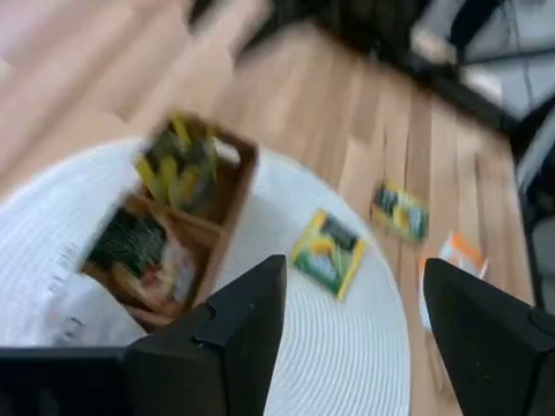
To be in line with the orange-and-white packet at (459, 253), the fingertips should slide 154 mm right.
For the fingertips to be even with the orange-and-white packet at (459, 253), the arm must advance 333 mm.
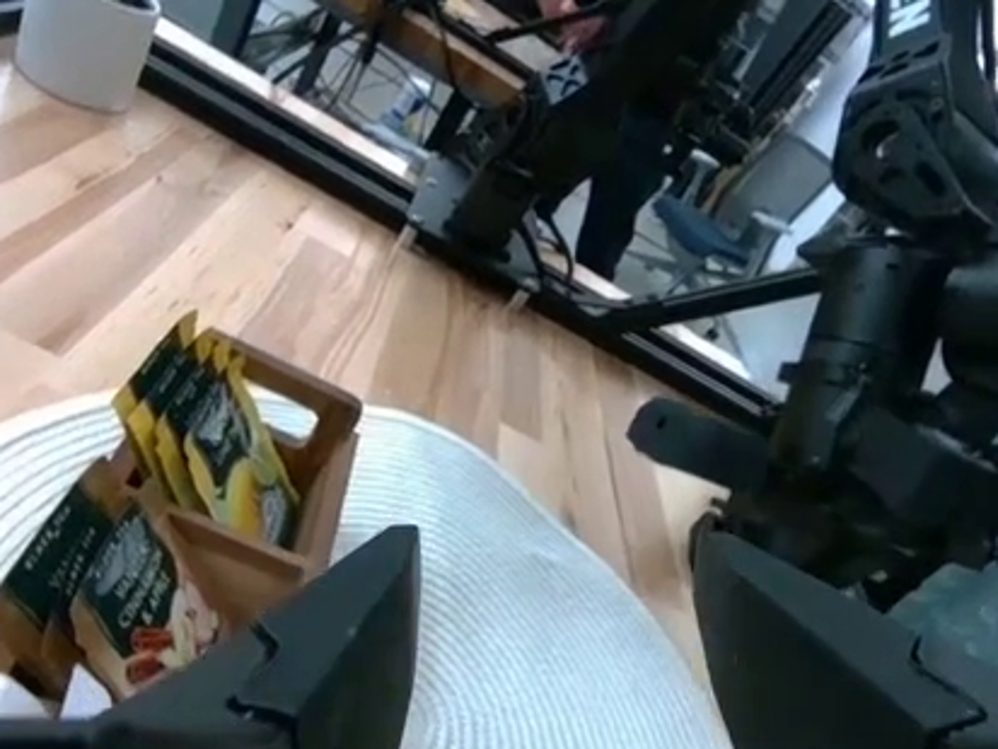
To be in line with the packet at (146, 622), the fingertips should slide 110 mm left.
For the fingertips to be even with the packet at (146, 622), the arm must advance 90 mm.
